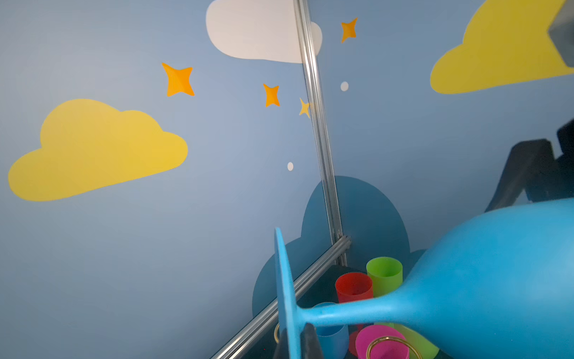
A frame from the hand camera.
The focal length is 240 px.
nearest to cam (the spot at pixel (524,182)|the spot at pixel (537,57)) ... The spot at pixel (524,182)
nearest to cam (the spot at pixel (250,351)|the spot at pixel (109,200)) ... The spot at pixel (109,200)
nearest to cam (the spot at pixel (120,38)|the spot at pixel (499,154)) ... The spot at pixel (120,38)
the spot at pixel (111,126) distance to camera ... 0.413 metres
